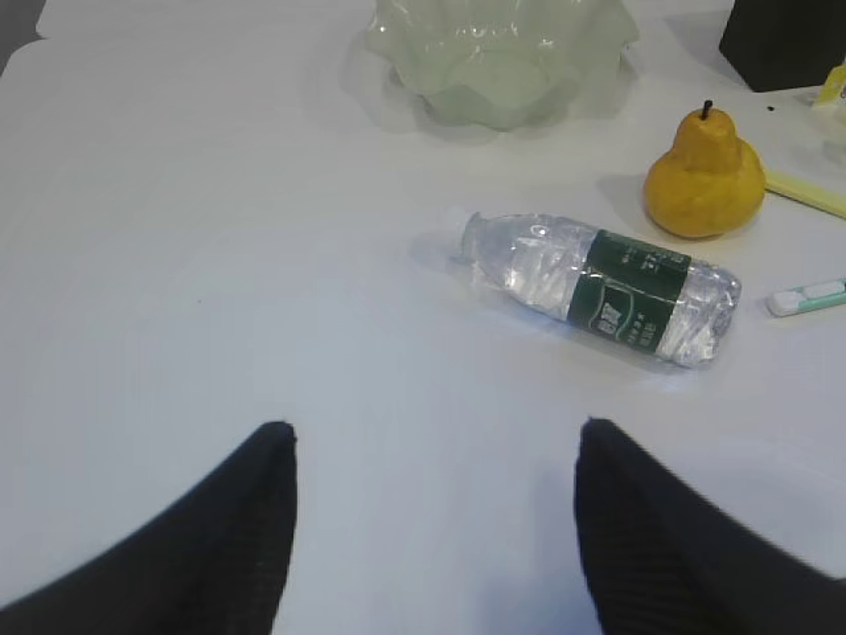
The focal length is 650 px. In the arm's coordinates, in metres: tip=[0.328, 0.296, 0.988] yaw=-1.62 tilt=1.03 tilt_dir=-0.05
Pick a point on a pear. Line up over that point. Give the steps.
Pear: pixel (703, 183)
Going straight down, the gripper lands: below the picture
Error right in the picture ≈ 0.175 m
Error up in the picture ≈ 0.267 m
Picture right, in the arm's axes = (cos(yaw), sin(yaw)) = (cos(-1.62), sin(-1.62)) = (-0.049, -0.999)
Picture up, in the arm's axes = (-sin(yaw), cos(yaw)) = (0.999, -0.049)
Move = error right * picture right + error up * picture up = 0.175 * (-0.049, -0.999) + 0.267 * (0.999, -0.049) = (0.258, -0.188) m
Target = tip + move = (0.328, 0.296) + (0.258, -0.188) = (0.586, 0.108) m
Length of the move = sqrt(0.258^2 + (-0.188)^2) = 0.319 m
Lined up before moving (within 0.02 m)? 0.319 >= 0.02, so no
